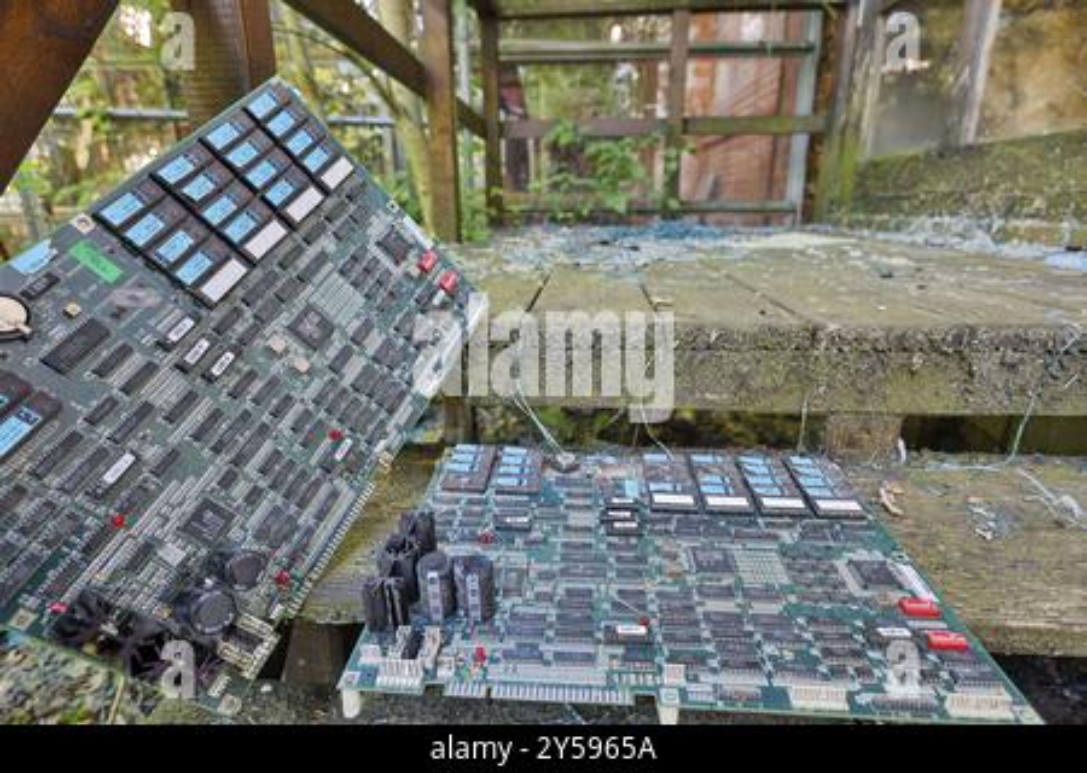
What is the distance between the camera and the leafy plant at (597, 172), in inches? 73.2
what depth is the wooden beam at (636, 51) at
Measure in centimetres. 186.3
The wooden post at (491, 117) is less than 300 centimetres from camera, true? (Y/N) Y
